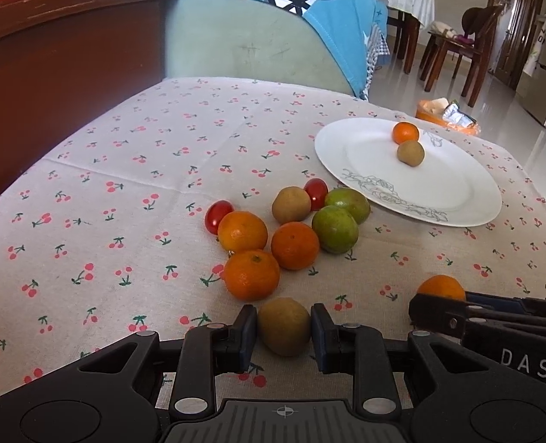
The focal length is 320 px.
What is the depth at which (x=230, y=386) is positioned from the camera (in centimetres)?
14.0

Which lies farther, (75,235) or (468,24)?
(468,24)

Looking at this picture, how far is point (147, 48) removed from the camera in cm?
41.2

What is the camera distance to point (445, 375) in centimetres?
6.3

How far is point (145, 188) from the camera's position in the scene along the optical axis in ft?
0.809

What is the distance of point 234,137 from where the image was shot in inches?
12.65

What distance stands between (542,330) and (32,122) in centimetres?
41.4

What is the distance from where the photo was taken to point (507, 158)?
1.275 ft

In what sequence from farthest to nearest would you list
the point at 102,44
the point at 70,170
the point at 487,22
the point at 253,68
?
the point at 487,22, the point at 253,68, the point at 102,44, the point at 70,170

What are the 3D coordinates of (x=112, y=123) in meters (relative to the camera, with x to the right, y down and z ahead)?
(-0.188, -0.115, 0.330)

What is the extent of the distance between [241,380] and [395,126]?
0.318 meters

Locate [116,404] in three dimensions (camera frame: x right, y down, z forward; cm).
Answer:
(-3.4, 3.9, 5.5)

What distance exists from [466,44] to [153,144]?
7.946 ft

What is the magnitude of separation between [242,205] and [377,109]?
0.302m

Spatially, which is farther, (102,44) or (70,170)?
(102,44)

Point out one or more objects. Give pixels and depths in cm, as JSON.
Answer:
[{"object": "brown kiwi", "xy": [285, 327], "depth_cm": 13.5}]

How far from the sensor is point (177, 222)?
22.2 cm

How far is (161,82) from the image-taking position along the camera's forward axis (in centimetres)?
45.5
